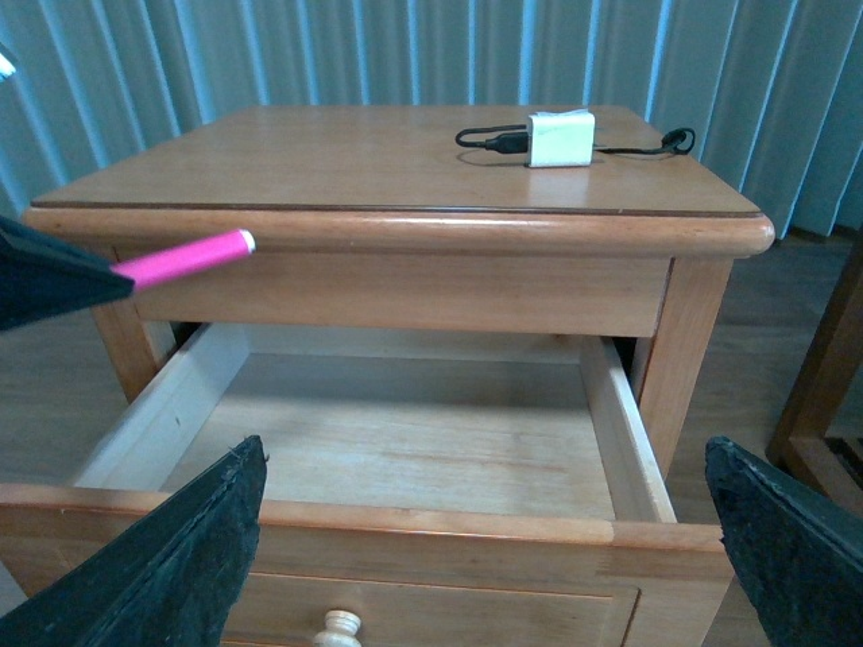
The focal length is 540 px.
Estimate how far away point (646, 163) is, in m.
0.417
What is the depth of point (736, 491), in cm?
9.0
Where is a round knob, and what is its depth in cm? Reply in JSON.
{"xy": [343, 626], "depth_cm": 27.7}
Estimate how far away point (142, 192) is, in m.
0.376
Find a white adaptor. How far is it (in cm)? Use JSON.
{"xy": [561, 135], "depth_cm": 40.0}
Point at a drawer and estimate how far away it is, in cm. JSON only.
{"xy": [465, 491], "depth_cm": 39.9}
